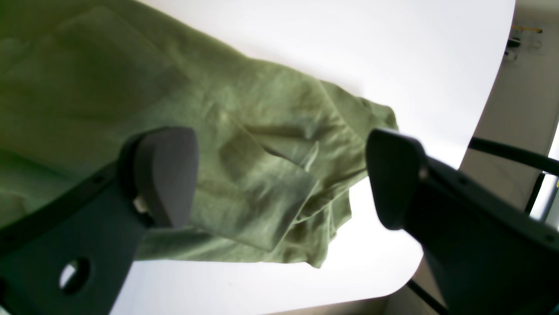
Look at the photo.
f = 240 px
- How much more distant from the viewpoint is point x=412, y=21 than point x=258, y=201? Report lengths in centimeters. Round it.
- ~5 centimeters
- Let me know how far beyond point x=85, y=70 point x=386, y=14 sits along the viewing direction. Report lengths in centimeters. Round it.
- ~8 centimeters
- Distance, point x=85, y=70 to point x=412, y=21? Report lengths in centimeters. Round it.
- ~25 centimeters
